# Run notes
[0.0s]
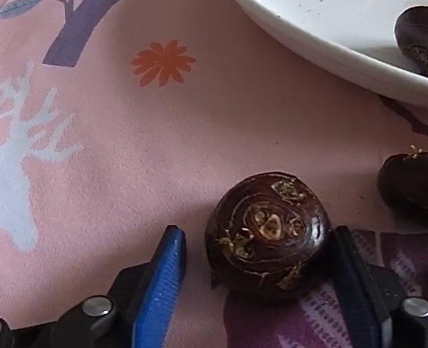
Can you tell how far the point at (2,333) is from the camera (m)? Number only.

0.071

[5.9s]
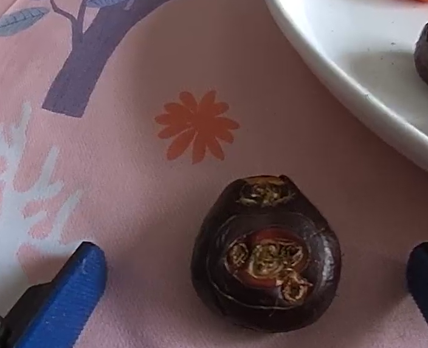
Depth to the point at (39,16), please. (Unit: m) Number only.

0.194

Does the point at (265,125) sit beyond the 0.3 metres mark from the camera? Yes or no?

No.

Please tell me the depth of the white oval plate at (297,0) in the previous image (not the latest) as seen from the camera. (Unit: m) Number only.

0.200

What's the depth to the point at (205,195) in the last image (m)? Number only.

0.130

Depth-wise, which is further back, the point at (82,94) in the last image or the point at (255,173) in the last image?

point at (82,94) in the last image

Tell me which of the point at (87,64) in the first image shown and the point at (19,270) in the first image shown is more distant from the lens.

point at (87,64) in the first image shown

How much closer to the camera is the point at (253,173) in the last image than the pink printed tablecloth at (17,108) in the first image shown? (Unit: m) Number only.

0.039

